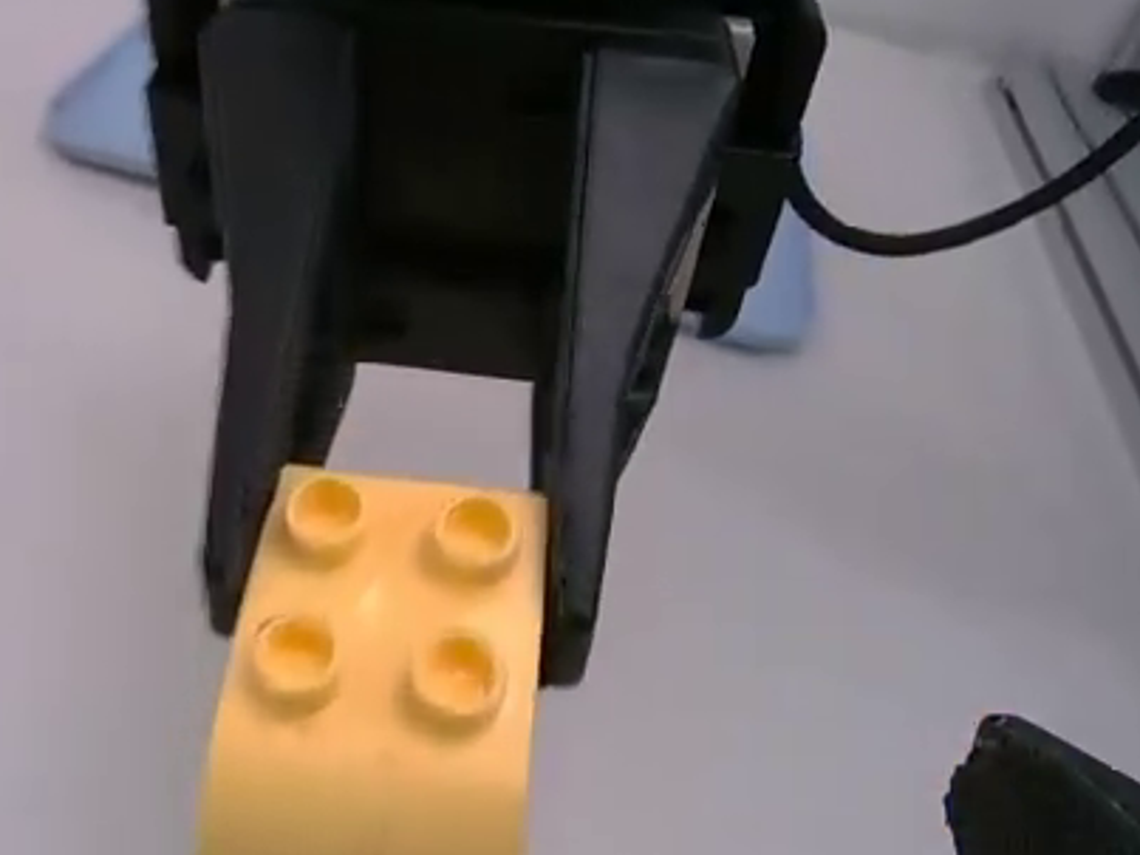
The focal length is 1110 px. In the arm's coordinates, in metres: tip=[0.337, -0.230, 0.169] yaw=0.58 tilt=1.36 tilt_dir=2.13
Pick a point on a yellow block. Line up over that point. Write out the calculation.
Yellow block: pixel (374, 734)
Where the gripper would land: (405, 831)
Offset right in the picture ~ -0.004 m
Offset up in the picture ~ 0.007 m
Picture right, in the arm's axes = (cos(yaw), sin(yaw)) = (cos(0.58), sin(0.58)) = (0.836, 0.548)
Picture up, in the arm's axes = (-sin(yaw), cos(yaw)) = (-0.548, 0.836)
Move = offset right * picture right + offset up * picture up = -0.004 * (0.836, 0.548) + 0.007 * (-0.548, 0.836) = (-0.007, 0.004) m
New position = tip + move = (0.337, -0.230) + (-0.007, 0.004) = (0.330, -0.226) m
Length of the move = sqrt((-0.007)**2 + 0.004**2) = 0.008 m
Lined up already (within 0.02 m)? 0.008 < 0.02, so yes
